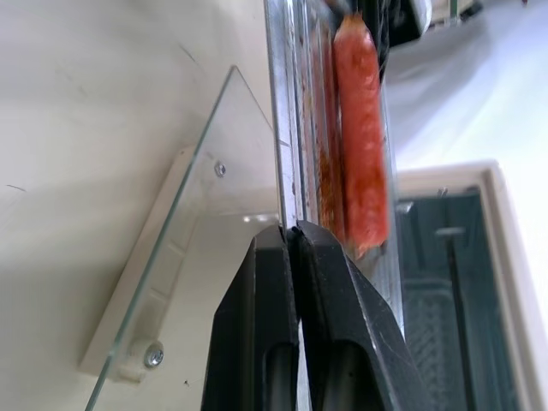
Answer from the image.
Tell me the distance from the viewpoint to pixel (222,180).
10.1 inches
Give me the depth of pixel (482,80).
30.4 inches
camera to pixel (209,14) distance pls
11.0 inches
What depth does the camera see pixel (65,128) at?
6.2 inches
